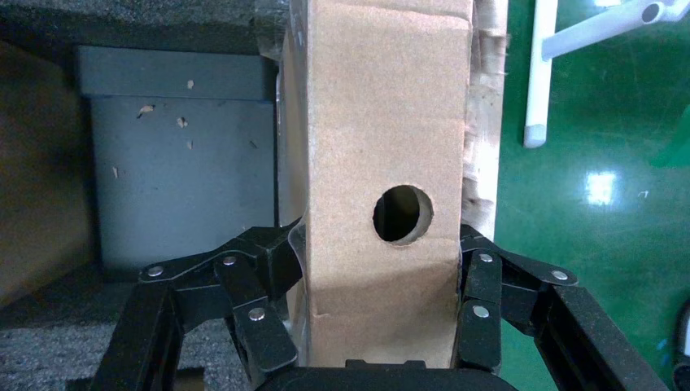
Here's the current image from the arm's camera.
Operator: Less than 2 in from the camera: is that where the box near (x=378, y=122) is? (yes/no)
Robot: no
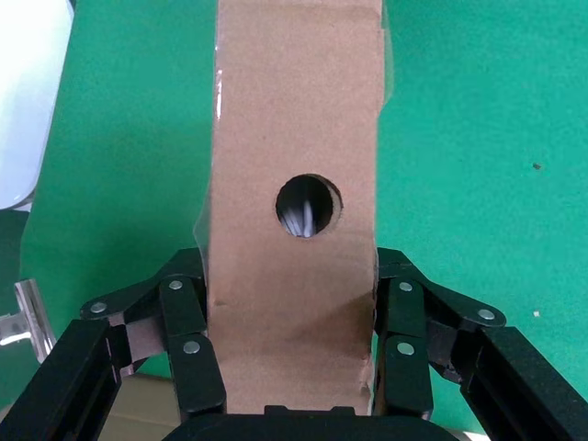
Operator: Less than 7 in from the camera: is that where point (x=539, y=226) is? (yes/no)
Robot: no
